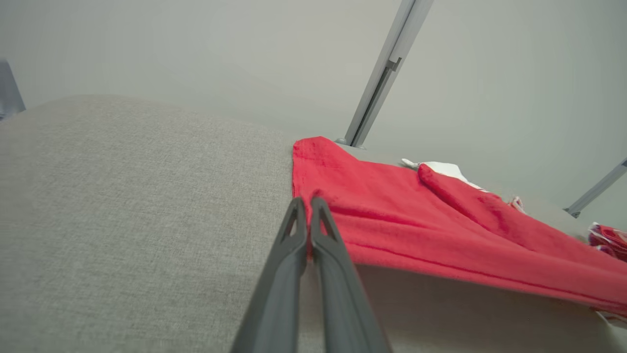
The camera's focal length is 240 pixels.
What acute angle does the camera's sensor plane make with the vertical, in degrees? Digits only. 35
